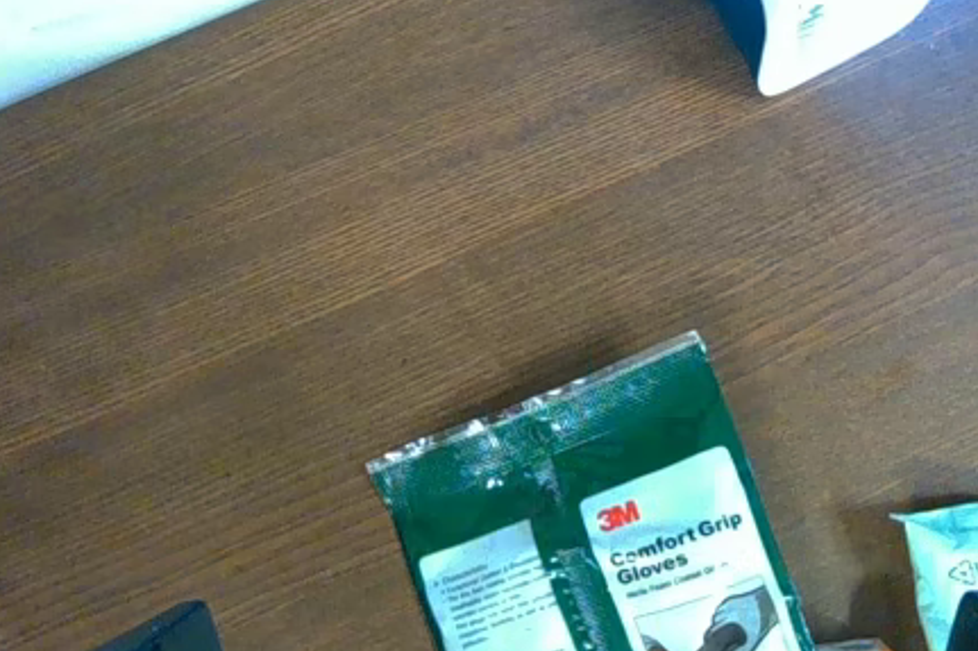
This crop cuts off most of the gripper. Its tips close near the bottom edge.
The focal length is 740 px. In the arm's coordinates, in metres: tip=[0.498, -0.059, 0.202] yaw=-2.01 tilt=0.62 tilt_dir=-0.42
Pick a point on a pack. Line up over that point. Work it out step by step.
Pack: pixel (611, 602)
Going straight down, the gripper lands at: (594, 550)
Offset right in the picture ≈ 0.006 m
Offset up in the picture ≈ -0.018 m
Picture right, in the arm's axes = (cos(yaw), sin(yaw)) = (cos(-2.01), sin(-2.01)) = (-0.425, -0.905)
Picture up, in the arm's axes = (-sin(yaw), cos(yaw)) = (0.905, -0.425)
Move = offset right × picture right + offset up × picture up = 0.006 × (-0.425, -0.905) + (-0.018) × (0.905, -0.425) = (-0.019, 0.002) m
New position = tip + move = (0.498, -0.059) + (-0.019, 0.002) = (0.479, -0.057) m
Distance to move = √((-0.019)² + 0.002²) = 0.019 m
Lined up already (within 0.02 m)? 0.019 < 0.02, so yes
